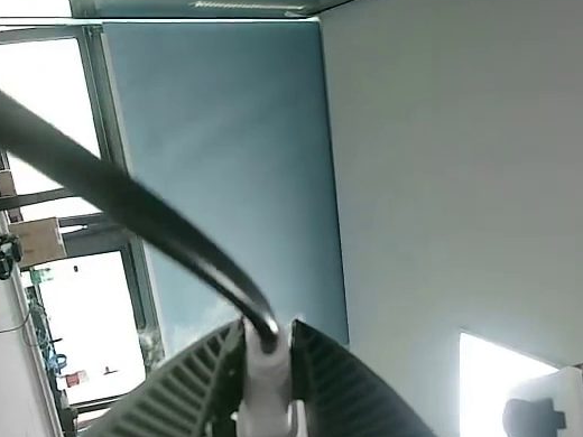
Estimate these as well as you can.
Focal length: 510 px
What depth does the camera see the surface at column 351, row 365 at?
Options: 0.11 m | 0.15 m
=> 0.11 m
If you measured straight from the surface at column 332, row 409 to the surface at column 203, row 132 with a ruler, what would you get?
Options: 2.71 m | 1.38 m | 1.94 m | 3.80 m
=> 1.38 m
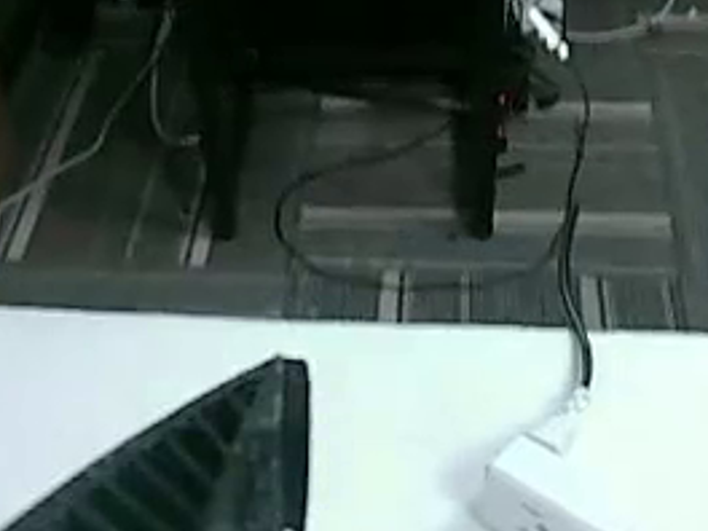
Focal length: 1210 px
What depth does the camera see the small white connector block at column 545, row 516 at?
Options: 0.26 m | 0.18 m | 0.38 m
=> 0.38 m
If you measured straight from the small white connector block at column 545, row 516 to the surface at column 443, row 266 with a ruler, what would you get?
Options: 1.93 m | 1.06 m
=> 1.06 m
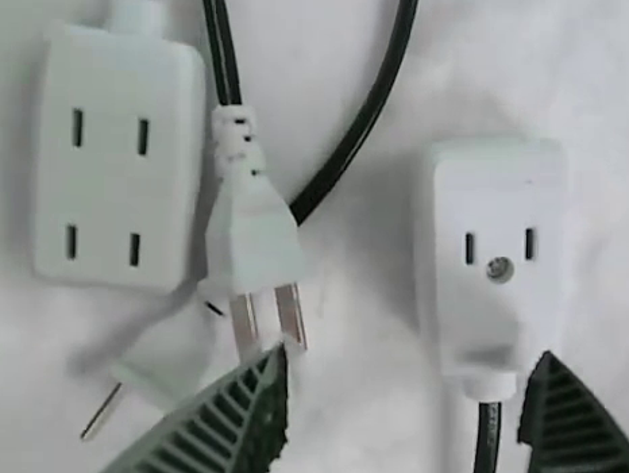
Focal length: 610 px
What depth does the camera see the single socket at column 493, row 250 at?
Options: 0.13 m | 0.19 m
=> 0.13 m
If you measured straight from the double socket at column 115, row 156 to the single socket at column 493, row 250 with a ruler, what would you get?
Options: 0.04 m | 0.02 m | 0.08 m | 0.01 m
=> 0.08 m
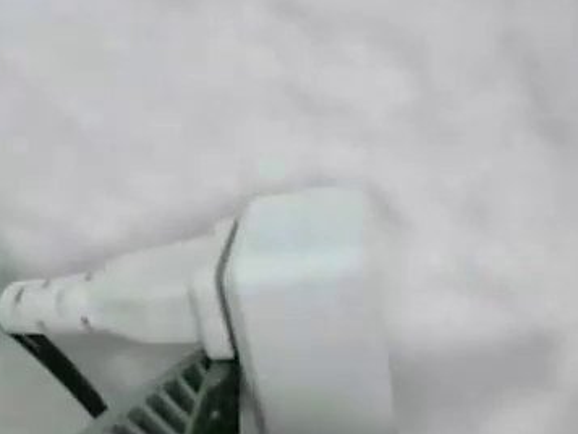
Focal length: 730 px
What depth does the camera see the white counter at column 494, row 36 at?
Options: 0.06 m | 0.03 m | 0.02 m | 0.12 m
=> 0.12 m
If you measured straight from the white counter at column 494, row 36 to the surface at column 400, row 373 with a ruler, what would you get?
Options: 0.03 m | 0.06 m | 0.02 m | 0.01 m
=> 0.06 m
